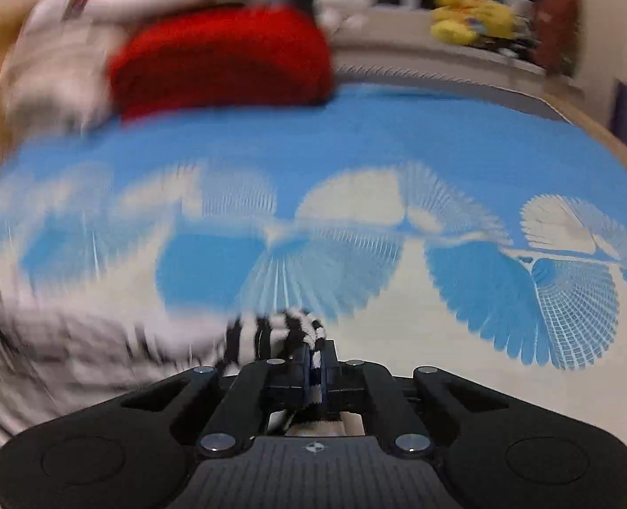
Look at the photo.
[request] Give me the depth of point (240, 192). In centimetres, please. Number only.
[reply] 45.7
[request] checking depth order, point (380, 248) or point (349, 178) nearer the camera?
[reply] point (380, 248)
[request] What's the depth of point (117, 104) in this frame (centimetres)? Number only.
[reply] 73.6
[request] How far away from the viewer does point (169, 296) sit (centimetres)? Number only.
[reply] 31.7
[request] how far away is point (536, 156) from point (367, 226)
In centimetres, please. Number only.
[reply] 46.4
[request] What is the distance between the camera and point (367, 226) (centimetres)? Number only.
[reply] 38.9
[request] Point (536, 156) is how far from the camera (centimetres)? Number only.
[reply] 55.2
